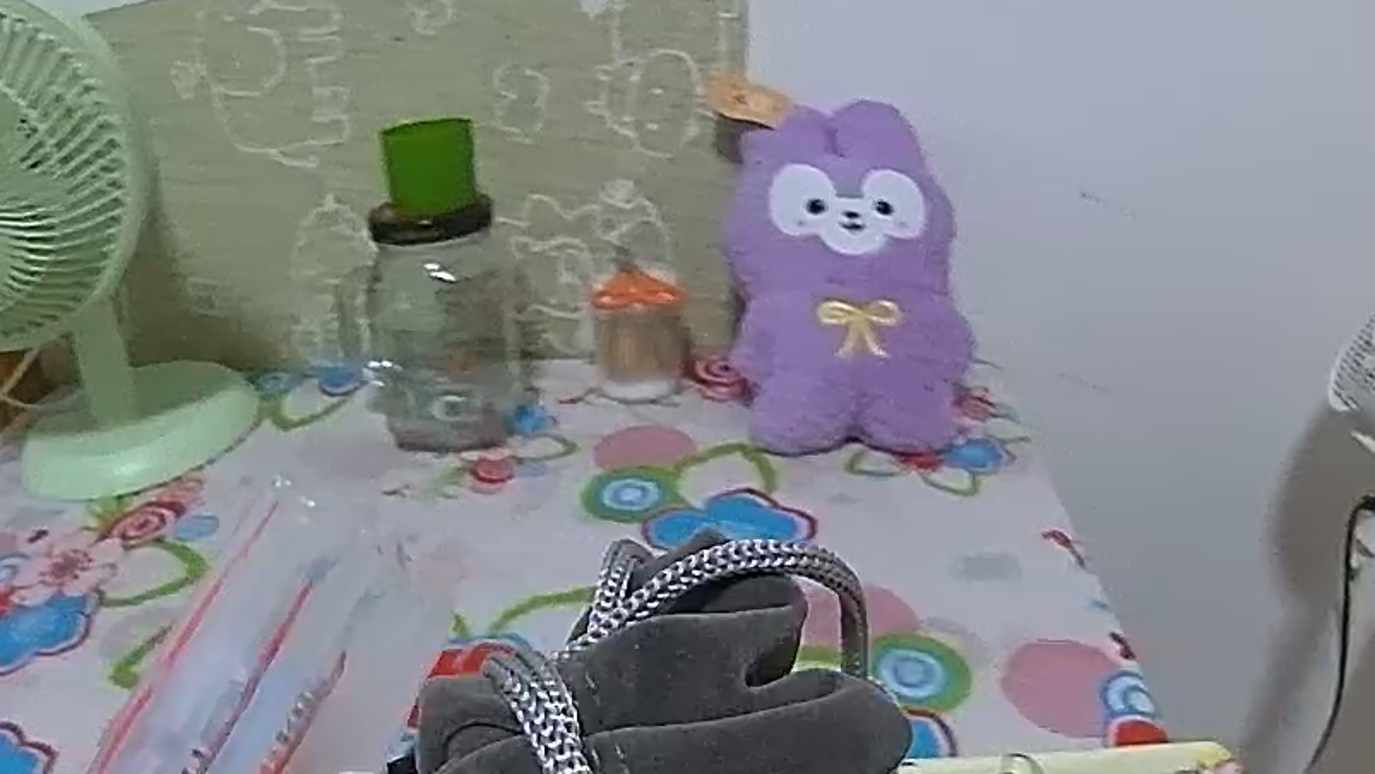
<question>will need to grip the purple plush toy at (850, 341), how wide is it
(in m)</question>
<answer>0.122 m or so.</answer>
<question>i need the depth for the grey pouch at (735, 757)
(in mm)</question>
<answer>Estimated at 113 mm.</answer>
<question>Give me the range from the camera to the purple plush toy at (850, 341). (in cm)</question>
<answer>I'd estimate 55.9 cm.</answer>
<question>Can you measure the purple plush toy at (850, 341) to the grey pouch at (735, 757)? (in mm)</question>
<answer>Somewhere around 478 mm.</answer>
